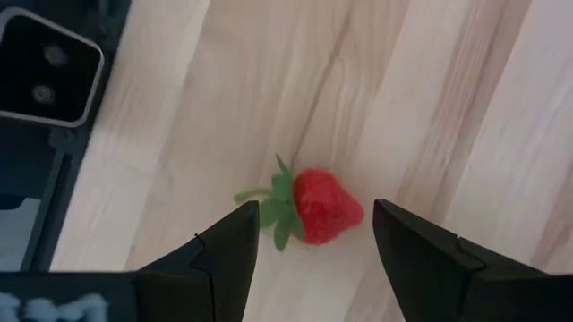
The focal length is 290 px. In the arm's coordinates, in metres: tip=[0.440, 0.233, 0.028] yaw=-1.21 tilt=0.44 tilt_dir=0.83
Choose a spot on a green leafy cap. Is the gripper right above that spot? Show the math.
Green leafy cap: at (283, 213)
Going straight down, the gripper lands at: (315, 211)
Offset right in the picture: about -0.018 m
Offset up in the picture: about -0.005 m
Picture right, in the arm's axes = (cos(yaw), sin(yaw)) = (cos(-1.21), sin(-1.21)) = (0.353, -0.936)
Picture up, in the arm's axes = (-sin(yaw), cos(yaw)) = (0.936, 0.353)
Move = offset right * picture right + offset up * picture up = -0.018 * (0.353, -0.936) + (-0.005) * (0.936, 0.353) = (-0.011, 0.015) m
Goal = tip + move = (0.440, 0.233) + (-0.011, 0.015) = (0.429, 0.248) m
Distance to move = sqrt((-0.011)^2 + 0.015^2) = 0.019 m
Lined up (within 0.02 m)? 0.019 < 0.02, so yes
